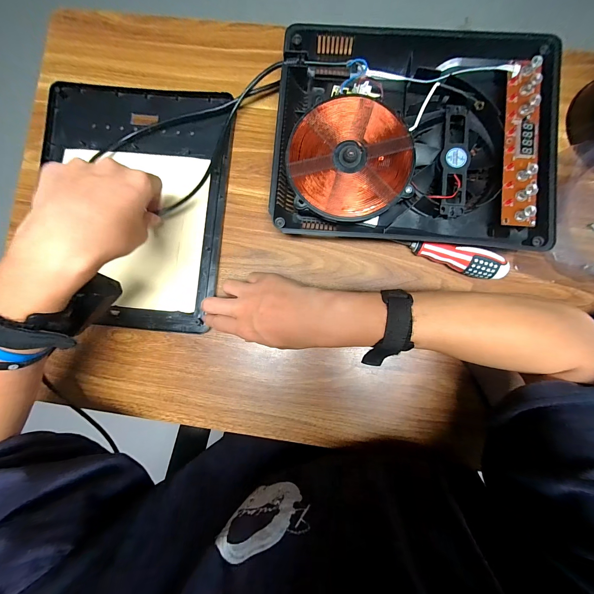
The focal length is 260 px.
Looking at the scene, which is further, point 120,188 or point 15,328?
point 120,188

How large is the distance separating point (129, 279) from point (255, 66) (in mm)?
371

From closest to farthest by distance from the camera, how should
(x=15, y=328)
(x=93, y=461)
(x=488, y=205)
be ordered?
(x=15, y=328) < (x=93, y=461) < (x=488, y=205)

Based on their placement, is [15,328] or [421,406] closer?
[15,328]

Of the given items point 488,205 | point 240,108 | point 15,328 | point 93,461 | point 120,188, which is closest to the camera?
point 15,328

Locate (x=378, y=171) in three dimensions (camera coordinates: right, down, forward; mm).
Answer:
(102, -158, 328)

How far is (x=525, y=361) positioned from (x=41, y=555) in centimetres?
40.9

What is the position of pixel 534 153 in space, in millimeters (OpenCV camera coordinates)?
(295, -179, 326)

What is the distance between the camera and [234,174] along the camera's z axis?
38.3 cm

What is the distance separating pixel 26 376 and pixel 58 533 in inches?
5.21

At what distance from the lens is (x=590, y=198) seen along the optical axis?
1.204ft

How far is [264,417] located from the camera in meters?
0.36

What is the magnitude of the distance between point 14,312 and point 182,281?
18.3cm

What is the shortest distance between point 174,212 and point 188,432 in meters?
0.35

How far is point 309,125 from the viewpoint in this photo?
332 millimetres

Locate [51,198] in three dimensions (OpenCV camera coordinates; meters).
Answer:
(-0.192, -0.077, 0.205)

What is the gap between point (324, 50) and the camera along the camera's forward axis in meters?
0.36

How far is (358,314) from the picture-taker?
0.788ft

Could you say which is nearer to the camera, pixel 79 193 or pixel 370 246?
pixel 79 193

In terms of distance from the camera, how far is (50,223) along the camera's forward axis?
0.648ft

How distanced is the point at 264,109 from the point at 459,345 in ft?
1.36

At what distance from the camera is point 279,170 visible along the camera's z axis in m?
0.33

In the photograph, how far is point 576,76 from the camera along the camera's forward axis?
388 millimetres
